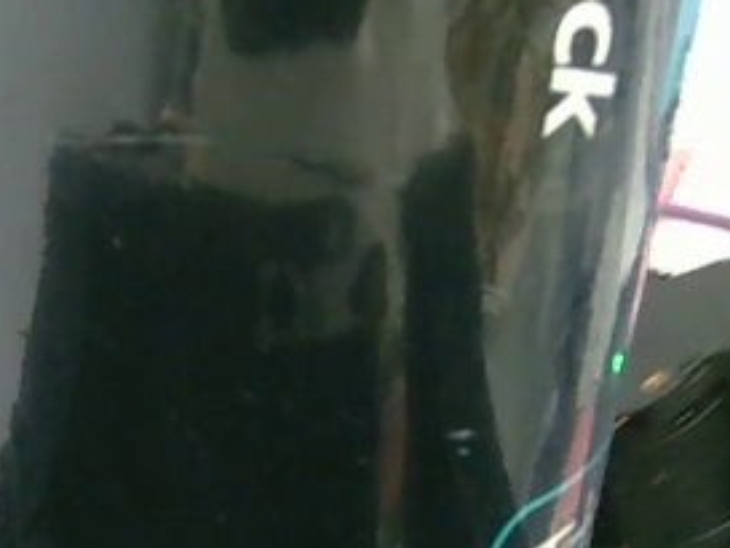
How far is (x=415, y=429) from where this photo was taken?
0.234 feet

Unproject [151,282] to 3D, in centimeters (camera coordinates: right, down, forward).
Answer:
(-1.4, 0.1, 6.6)

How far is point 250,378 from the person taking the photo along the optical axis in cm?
6.7

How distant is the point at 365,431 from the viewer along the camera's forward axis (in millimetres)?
70

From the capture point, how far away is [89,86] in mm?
63

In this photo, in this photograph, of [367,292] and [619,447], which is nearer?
[367,292]

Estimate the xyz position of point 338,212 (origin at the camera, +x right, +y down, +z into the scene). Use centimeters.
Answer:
(-0.2, -0.4, 6.6)

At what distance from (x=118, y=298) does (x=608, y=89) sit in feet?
0.115

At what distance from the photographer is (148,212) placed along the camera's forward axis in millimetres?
65

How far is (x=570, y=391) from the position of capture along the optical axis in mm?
80

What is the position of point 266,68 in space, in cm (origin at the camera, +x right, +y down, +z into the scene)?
(-0.6, -1.2, 6.3)

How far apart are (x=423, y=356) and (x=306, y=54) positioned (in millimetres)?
21

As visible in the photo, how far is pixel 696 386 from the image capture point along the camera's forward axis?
23.8cm

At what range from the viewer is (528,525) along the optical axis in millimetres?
80

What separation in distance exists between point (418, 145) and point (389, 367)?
0.047 ft

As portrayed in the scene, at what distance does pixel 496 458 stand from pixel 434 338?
1.2 cm

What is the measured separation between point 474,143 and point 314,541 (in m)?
0.029

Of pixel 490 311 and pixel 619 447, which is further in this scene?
pixel 619 447

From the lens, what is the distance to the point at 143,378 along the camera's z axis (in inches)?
2.66
